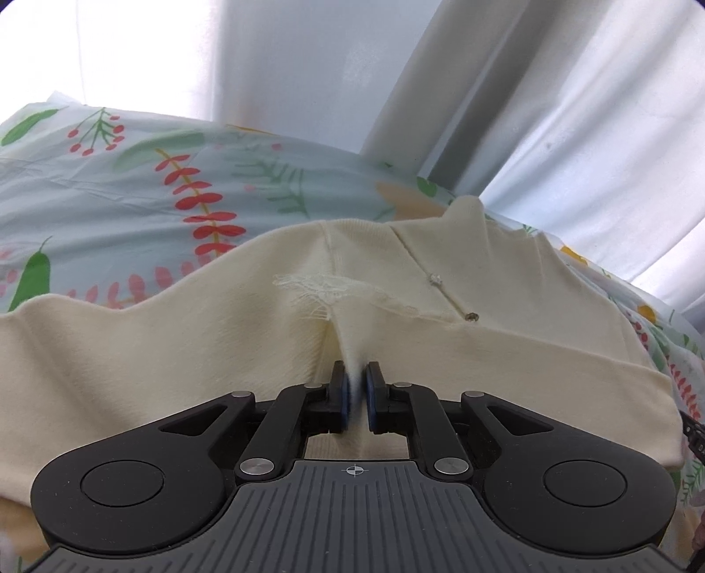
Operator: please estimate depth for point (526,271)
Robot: About 0.261 m from the camera.
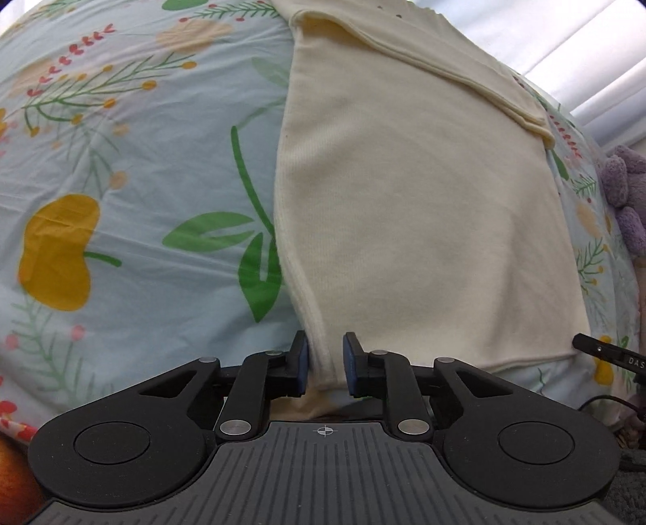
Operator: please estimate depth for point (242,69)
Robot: About 0.214 m from the camera.
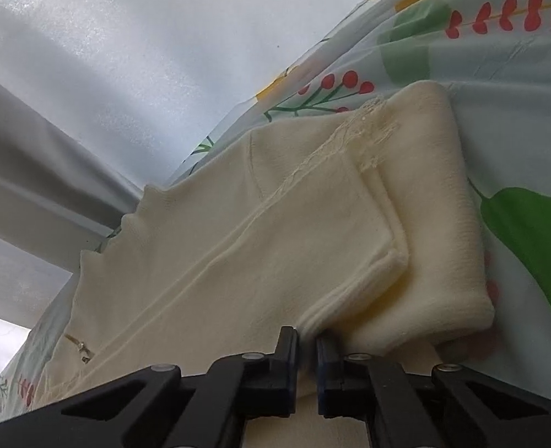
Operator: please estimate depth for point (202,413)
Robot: About 0.069 m from the camera.
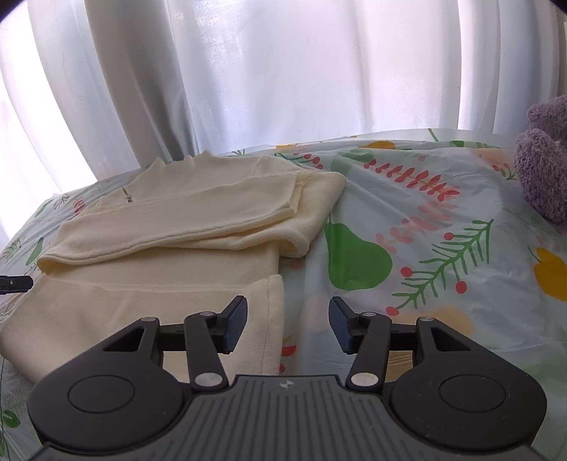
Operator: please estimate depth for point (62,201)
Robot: About 0.494 m from the camera.
